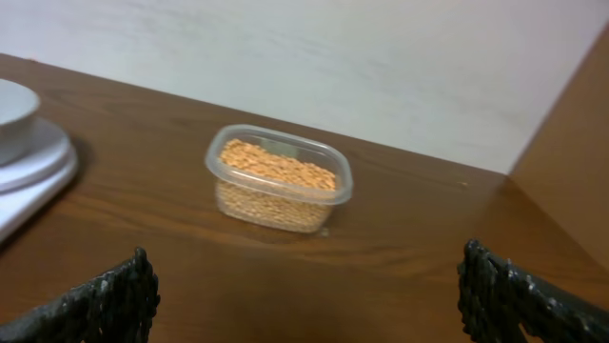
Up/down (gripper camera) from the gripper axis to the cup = up
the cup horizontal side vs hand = left
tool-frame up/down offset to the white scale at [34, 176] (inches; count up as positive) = -2
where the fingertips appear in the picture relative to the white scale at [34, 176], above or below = below
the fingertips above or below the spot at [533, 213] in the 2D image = below
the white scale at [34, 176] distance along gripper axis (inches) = 7
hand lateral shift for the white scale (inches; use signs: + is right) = -10
